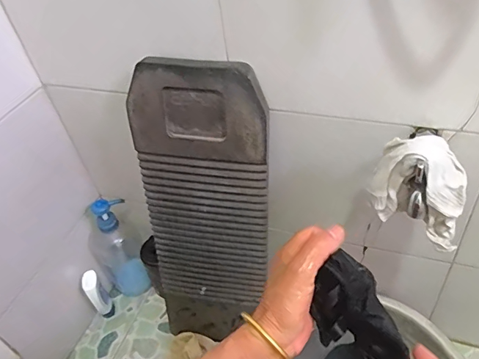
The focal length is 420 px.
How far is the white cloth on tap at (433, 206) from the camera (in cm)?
44.6
